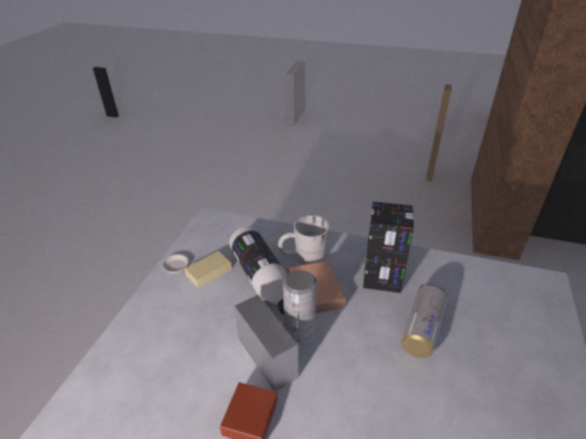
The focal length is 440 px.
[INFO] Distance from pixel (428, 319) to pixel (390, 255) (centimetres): 13
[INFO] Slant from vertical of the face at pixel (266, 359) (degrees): 1
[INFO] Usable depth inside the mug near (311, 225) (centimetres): 8
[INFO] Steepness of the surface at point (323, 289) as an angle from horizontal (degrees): 0
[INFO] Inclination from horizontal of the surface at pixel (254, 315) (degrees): 0
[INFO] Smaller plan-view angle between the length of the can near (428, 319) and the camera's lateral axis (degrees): 64
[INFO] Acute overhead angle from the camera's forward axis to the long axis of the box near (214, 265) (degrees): 50
